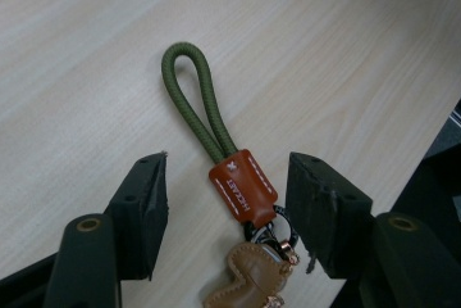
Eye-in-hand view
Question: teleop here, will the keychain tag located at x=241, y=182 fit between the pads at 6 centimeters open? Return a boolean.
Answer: true

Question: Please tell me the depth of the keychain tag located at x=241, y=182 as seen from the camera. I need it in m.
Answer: 0.140

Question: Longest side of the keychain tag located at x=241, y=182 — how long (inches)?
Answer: 1.5

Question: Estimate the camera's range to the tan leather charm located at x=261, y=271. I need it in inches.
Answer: 5.3

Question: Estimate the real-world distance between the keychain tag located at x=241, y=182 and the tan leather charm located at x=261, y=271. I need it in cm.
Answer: 4.4

